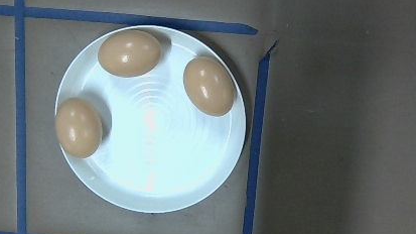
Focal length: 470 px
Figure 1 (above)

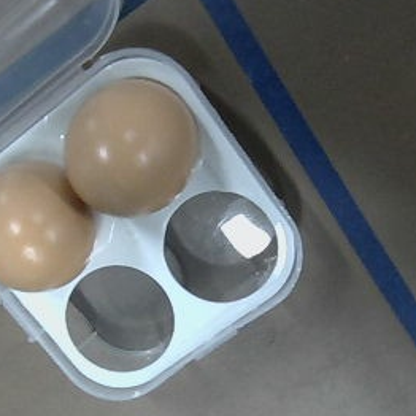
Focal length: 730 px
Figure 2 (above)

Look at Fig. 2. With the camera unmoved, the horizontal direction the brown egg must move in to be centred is right.
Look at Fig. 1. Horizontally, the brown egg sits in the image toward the left.
